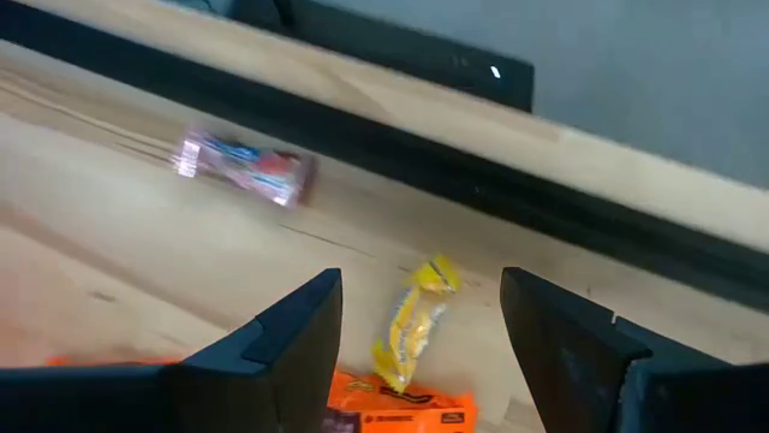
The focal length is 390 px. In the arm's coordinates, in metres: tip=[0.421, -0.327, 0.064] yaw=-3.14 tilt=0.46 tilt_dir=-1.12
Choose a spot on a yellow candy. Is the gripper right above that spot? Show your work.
Yellow candy: at (413, 319)
Spot straight below the gripper: (446, 270)
Gap right in the picture: about -0.013 m
Gap up in the picture: about -0.020 m
Picture right, in the arm's axes = (cos(yaw), sin(yaw)) = (cos(-3.14), sin(-3.14)) = (-1.000, -0.002)
Picture up, in the arm's axes = (-sin(yaw), cos(yaw)) = (0.002, -1.000)
Move = gap right * picture right + gap up * picture up = -0.013 * (-1.000, -0.002) + (-0.020) * (0.002, -1.000) = (0.013, 0.020) m
Goal = tip + move = (0.421, -0.327) + (0.013, 0.020) = (0.434, -0.307) m
Length of the move = sqrt(0.013^2 + 0.020^2) = 0.024 m
Lined up (within 0.02 m)? 0.024 >= 0.02, so no
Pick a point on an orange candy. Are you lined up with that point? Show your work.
Orange candy: at (397, 408)
Spot straight below the gripper: (446, 270)
Gap right in the picture: about -0.018 m
Gap up in the picture: about -0.053 m
Picture right, in the arm's axes = (cos(yaw), sin(yaw)) = (cos(-3.14), sin(-3.14)) = (-1.000, -0.002)
Picture up, in the arm's axes = (-sin(yaw), cos(yaw)) = (0.002, -1.000)
Move = gap right * picture right + gap up * picture up = -0.018 * (-1.000, -0.002) + (-0.053) * (0.002, -1.000) = (0.018, 0.053) m
Goal = tip + move = (0.421, -0.327) + (0.018, 0.053) = (0.439, -0.274) m
Length of the move = sqrt(0.018^2 + 0.053^2) = 0.056 m
Lined up (within 0.02 m)? 0.056 >= 0.02, so no
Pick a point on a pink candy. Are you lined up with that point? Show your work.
Pink candy: at (245, 168)
Spot straight below the gripper: (446, 270)
Gap right in the picture: about -0.091 m
Gap up in the picture: about 0.044 m
Picture right, in the arm's axes = (cos(yaw), sin(yaw)) = (cos(-3.14), sin(-3.14)) = (-1.000, -0.002)
Picture up, in the arm's axes = (-sin(yaw), cos(yaw)) = (0.002, -1.000)
Move = gap right * picture right + gap up * picture up = -0.091 * (-1.000, -0.002) + 0.044 * (0.002, -1.000) = (0.091, -0.044) m
Goal = tip + move = (0.421, -0.327) + (0.091, -0.044) = (0.512, -0.371) m
Length of the move = sqrt(0.091^2 + (-0.044)^2) = 0.101 m
Lined up (within 0.02 m)? 0.101 >= 0.02, so no
